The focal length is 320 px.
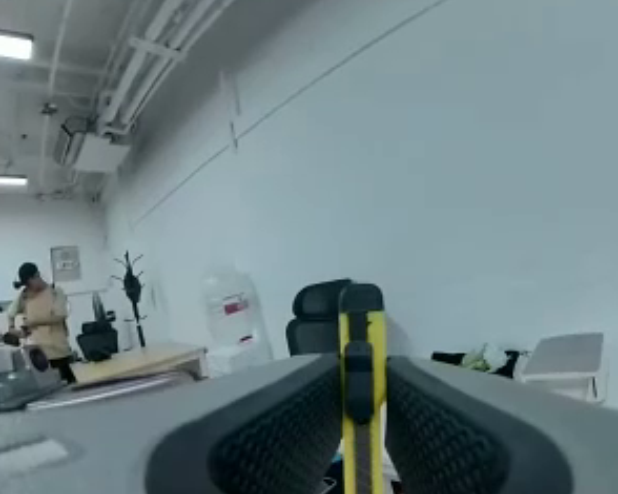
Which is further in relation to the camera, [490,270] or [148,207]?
[148,207]

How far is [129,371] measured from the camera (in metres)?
2.261

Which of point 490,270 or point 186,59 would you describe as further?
point 186,59

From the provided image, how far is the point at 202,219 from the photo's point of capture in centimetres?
243.2

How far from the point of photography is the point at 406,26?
1101 millimetres

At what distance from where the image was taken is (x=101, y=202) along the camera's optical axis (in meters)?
5.132

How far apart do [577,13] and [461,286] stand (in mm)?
1081

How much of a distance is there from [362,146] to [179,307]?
2.390 meters

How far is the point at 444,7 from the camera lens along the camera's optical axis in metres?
0.971

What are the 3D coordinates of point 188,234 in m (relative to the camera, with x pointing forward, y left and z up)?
(2.646, 1.007, 0.091)

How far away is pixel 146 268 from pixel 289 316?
2463mm

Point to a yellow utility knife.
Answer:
(360, 417)

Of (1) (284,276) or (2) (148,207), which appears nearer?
(1) (284,276)

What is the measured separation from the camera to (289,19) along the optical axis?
62.64 inches

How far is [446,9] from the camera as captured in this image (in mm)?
966

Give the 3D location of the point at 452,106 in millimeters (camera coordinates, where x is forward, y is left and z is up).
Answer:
(1027, -529, 526)

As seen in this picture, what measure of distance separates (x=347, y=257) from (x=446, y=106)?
79.5cm

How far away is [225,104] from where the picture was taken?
82.15 inches
